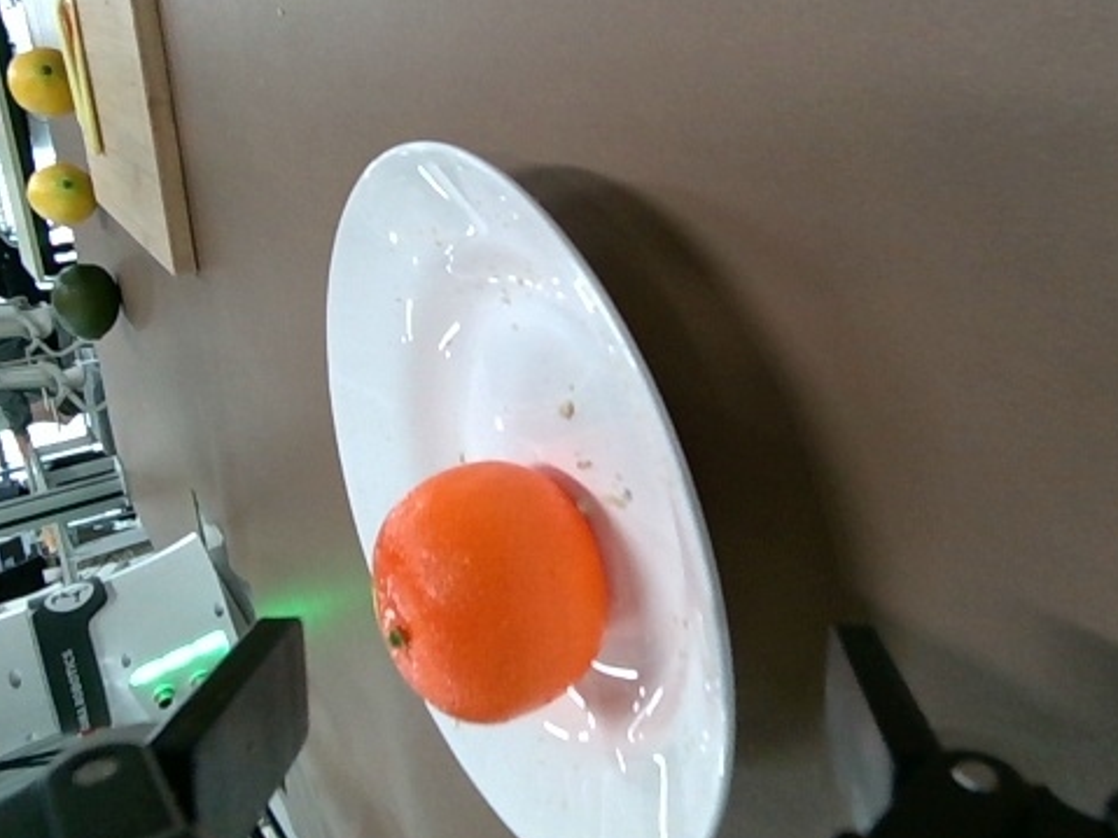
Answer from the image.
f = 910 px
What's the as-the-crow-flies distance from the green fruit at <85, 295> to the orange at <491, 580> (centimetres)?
93cm

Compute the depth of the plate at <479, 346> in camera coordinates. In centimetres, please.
30cm

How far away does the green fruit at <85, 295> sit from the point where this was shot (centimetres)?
98cm

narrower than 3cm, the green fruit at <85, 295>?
no

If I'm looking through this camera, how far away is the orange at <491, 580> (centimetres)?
24cm

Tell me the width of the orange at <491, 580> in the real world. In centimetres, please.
7cm

